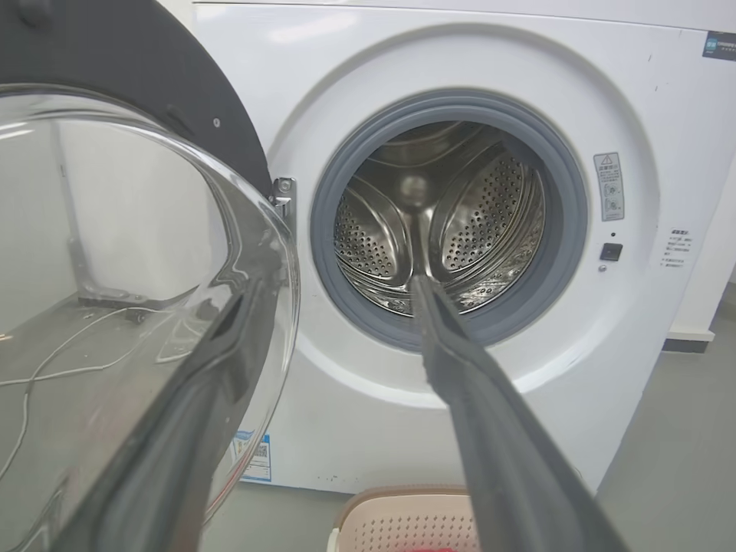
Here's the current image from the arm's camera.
The picture puts the spot at <614, 392> at a depth of 54.3 centimeters.
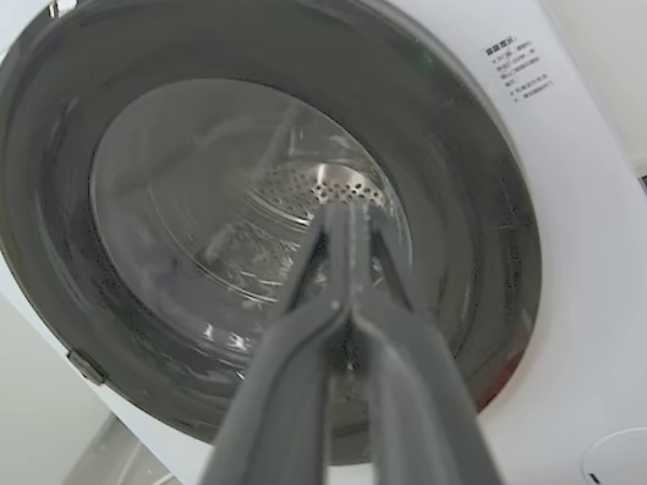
The picture puts the spot at <155, 247> at a depth of 63.3 centimeters.
